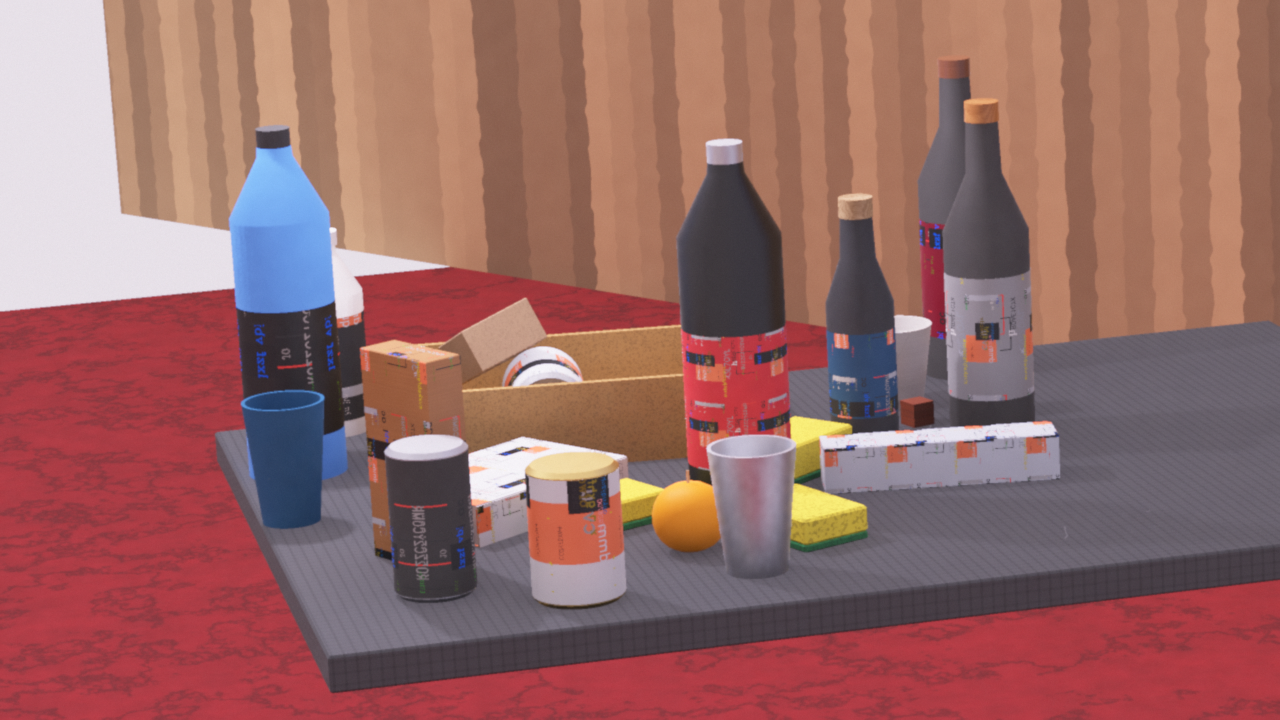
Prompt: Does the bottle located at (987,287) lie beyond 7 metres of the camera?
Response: no

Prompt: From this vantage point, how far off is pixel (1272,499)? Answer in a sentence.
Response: It's 3.31 metres away.

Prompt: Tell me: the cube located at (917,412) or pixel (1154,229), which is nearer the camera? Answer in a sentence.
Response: The closer one is the cube located at (917,412).

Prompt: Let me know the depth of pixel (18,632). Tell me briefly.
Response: 5.86 metres, roughly.

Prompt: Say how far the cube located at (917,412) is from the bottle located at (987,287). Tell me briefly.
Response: Close to 0.16 metres.

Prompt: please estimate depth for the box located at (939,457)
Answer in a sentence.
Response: I'd estimate 3.40 metres.

